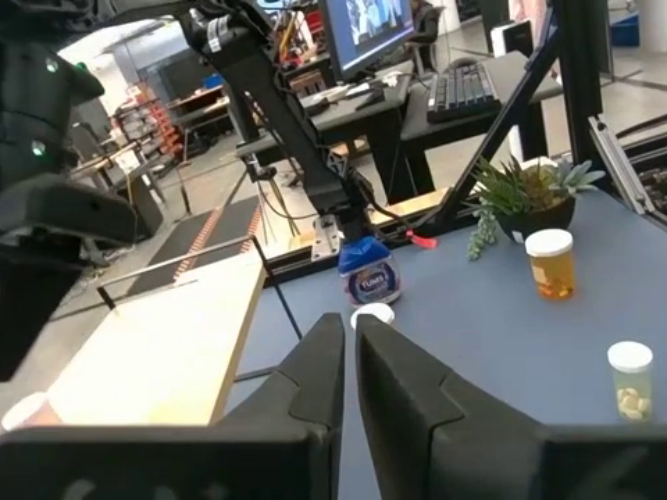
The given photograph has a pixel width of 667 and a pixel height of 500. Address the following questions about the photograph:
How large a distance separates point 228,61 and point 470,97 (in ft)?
2.223

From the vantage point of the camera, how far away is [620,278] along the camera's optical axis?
19.46 inches

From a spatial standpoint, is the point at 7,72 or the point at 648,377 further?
the point at 648,377

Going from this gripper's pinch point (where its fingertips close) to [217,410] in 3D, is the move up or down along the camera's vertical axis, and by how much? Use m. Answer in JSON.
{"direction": "down", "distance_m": 0.091}

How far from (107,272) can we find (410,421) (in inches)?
151.29

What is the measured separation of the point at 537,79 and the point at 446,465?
0.683 metres

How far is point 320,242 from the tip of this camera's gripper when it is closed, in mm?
689

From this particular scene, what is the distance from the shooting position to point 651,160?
66.8 centimetres

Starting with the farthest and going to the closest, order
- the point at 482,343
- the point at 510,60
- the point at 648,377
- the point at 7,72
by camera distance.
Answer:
1. the point at 510,60
2. the point at 482,343
3. the point at 648,377
4. the point at 7,72

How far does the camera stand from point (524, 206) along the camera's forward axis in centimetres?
57.4

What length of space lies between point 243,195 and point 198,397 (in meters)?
3.692

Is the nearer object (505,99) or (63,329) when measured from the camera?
(505,99)

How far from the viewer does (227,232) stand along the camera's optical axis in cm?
326.9

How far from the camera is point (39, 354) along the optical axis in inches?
108.65

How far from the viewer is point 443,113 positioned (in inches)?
40.57

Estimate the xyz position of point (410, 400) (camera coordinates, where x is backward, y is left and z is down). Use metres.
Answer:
(-0.065, -0.011, 0.022)

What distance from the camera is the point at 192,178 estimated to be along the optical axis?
4.782 m

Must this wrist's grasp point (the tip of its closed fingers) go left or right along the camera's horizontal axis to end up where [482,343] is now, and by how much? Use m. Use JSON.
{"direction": "right", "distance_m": 0.151}

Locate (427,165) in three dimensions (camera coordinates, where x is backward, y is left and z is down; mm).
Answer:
(-1172, -239, -215)

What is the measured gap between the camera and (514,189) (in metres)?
0.571

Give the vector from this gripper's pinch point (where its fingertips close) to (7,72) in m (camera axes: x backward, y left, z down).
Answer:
(-0.154, 0.204, -0.129)

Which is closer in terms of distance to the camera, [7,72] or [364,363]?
[364,363]

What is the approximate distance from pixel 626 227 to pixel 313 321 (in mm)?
412

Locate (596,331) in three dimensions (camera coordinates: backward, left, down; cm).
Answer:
(-44.1, -25.1, 7.8)

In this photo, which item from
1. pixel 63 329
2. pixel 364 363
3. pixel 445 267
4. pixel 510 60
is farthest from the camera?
pixel 63 329

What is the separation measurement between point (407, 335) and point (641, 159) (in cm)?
45.0

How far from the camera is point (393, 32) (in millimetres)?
1073
